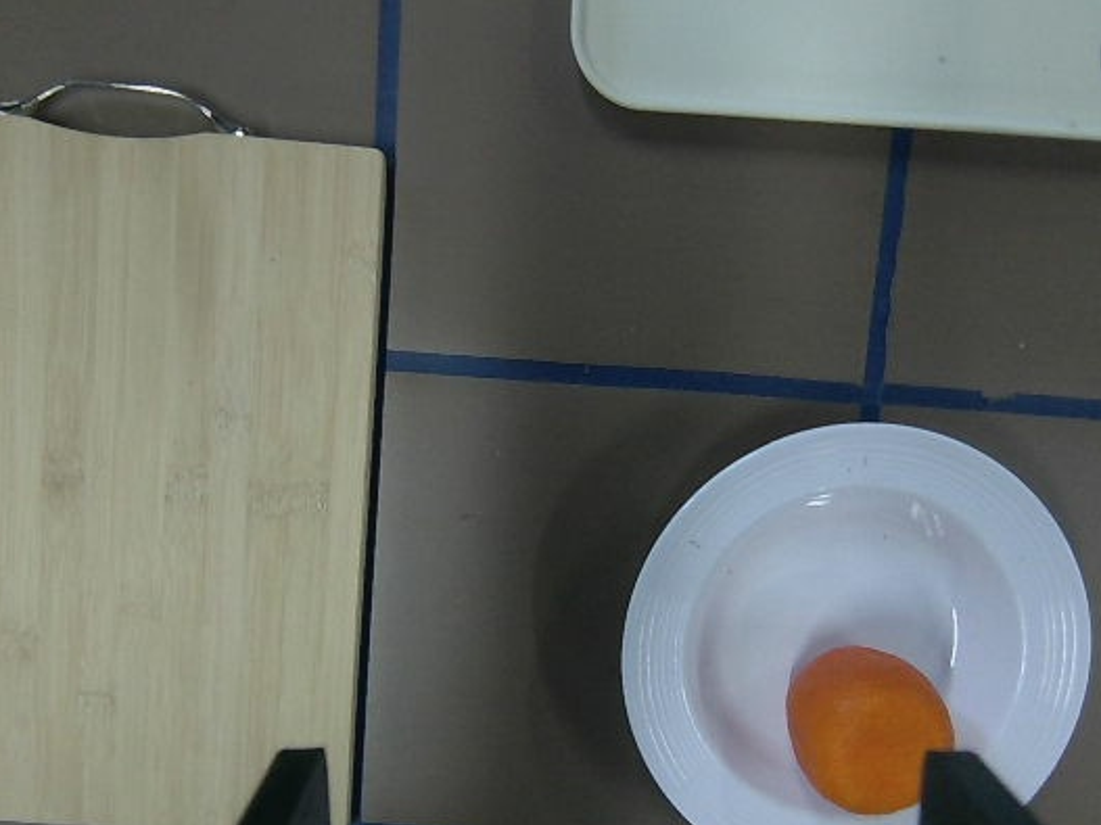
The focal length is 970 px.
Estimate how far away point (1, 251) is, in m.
0.445
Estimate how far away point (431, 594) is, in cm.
48.1
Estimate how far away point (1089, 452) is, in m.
0.482
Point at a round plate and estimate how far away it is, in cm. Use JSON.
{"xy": [884, 535], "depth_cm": 47.3}
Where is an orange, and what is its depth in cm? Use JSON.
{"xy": [865, 717], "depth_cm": 42.5}
